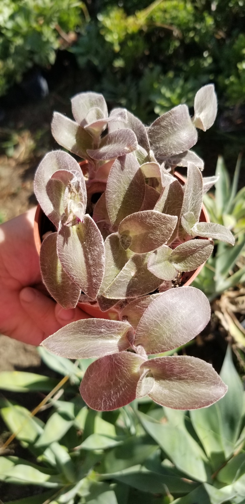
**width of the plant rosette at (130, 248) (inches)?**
4 inches

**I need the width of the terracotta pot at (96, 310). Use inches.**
4 inches

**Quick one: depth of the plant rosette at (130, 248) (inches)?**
9 inches

